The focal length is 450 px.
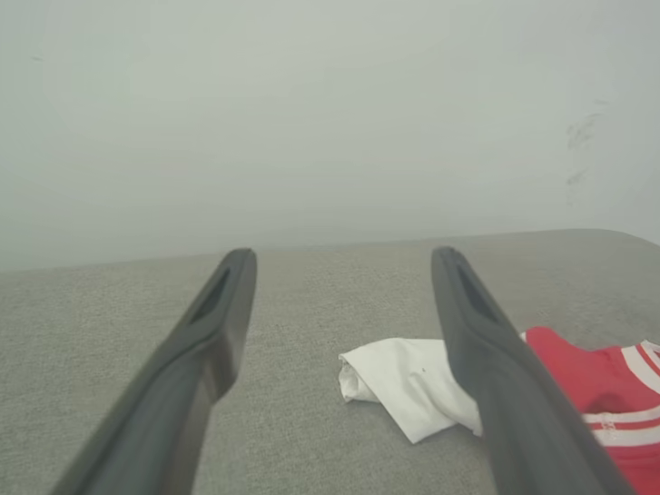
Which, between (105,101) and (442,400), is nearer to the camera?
(442,400)

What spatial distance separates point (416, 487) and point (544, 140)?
690 millimetres

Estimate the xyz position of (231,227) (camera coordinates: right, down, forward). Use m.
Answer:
(-0.141, -0.029, 0.644)

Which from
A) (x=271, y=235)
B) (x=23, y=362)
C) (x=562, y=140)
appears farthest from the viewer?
(x=562, y=140)

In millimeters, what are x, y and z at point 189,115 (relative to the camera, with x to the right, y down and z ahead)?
(-176, -165, 561)

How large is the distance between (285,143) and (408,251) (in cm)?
23.7

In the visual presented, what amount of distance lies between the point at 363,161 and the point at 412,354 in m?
0.429

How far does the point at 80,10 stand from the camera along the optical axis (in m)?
0.480

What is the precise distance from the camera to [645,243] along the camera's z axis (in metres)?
0.609

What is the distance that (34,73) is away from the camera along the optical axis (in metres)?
0.492

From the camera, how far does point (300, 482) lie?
23.8 centimetres

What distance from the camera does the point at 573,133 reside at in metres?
0.769

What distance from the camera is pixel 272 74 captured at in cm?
56.9

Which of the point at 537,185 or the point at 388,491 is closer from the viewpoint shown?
the point at 388,491

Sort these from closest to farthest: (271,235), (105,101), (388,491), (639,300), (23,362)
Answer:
1. (388,491)
2. (23,362)
3. (639,300)
4. (105,101)
5. (271,235)

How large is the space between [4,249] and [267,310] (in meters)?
0.405

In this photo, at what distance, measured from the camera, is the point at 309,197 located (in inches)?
26.00

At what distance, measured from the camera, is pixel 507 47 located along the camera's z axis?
2.143ft

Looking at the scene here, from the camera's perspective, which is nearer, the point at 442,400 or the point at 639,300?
the point at 442,400

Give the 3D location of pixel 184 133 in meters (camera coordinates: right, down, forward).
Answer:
(-0.184, -0.145, 0.568)

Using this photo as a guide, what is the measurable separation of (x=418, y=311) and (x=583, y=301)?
0.180 metres

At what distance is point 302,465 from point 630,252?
544 millimetres

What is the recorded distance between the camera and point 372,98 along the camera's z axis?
0.624 m
